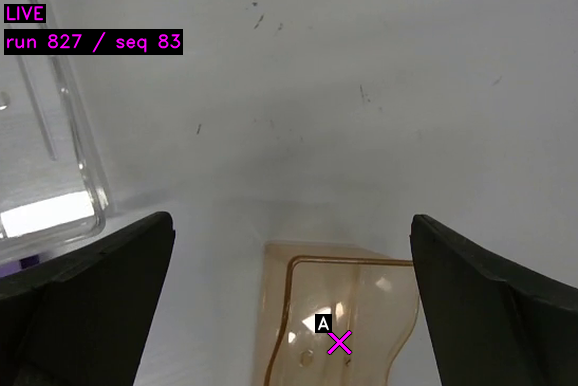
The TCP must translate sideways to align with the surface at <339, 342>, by 0.03 m right.
